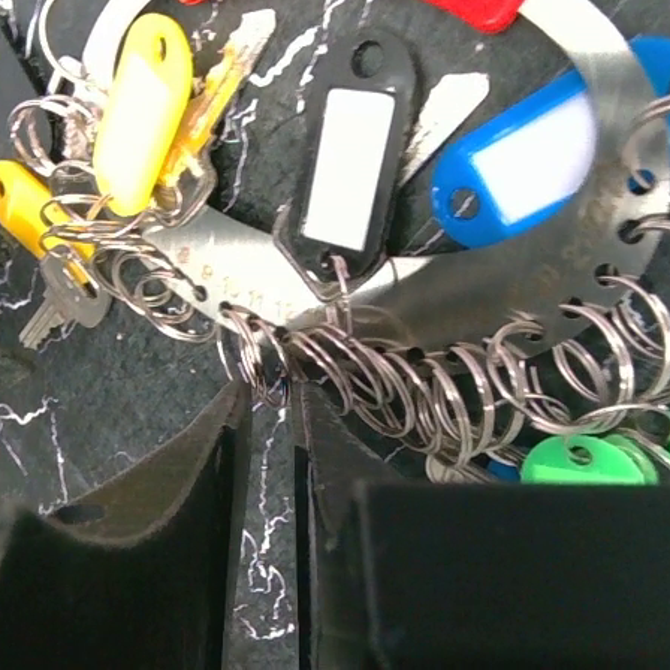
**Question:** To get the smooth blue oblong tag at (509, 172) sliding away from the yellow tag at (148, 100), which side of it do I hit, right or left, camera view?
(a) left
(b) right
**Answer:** (a) left

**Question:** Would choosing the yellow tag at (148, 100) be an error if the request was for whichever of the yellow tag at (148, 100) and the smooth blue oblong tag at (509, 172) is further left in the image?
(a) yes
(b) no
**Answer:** (b) no

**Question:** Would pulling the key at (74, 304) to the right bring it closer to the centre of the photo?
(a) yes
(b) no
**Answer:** (a) yes

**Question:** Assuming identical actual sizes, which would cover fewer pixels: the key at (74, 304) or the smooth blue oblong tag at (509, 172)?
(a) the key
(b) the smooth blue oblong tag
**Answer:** (a) the key

